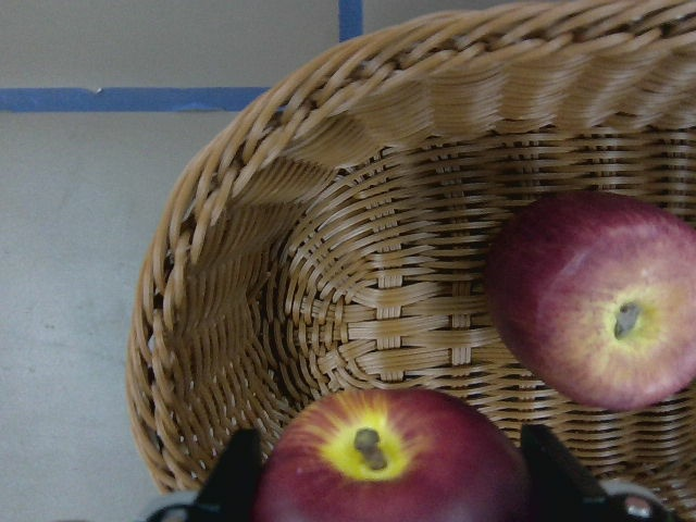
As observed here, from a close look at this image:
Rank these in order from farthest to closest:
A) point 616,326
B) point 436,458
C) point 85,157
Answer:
point 85,157, point 616,326, point 436,458

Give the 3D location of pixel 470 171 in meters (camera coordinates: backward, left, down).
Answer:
(-0.215, -0.051, -0.038)

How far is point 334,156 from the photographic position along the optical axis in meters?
0.190

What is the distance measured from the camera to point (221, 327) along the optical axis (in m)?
0.200

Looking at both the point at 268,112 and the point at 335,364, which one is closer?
the point at 268,112

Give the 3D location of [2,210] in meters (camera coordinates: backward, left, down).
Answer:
(-0.225, 0.156, -0.023)

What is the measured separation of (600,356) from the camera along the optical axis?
0.168 m

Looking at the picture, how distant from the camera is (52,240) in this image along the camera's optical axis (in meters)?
0.229

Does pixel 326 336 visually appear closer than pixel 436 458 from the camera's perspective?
No

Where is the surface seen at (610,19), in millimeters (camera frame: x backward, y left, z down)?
(-148, -77, -71)

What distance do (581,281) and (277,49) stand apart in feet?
0.492

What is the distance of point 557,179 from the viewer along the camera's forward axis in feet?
0.709

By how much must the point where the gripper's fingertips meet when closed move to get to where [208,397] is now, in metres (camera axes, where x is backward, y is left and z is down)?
(-0.035, 0.067, -0.005)

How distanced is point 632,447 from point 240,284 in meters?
0.204

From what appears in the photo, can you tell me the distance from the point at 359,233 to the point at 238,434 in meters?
0.103

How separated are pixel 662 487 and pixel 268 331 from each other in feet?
0.672

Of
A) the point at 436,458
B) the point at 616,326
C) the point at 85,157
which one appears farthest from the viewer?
the point at 85,157

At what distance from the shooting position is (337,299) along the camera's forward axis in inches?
8.90

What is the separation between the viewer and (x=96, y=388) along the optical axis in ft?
0.814

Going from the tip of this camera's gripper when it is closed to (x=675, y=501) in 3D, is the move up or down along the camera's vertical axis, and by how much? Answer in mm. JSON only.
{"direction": "down", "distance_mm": 57}

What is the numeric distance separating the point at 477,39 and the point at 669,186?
12.8 cm

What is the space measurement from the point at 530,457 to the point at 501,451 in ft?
0.049

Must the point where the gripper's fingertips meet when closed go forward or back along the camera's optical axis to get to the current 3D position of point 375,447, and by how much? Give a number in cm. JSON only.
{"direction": "back", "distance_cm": 2.7}

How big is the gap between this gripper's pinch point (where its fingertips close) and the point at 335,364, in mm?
76

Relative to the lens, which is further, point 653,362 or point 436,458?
point 653,362

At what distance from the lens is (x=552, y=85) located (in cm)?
17.4

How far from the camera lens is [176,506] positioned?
0.105 m
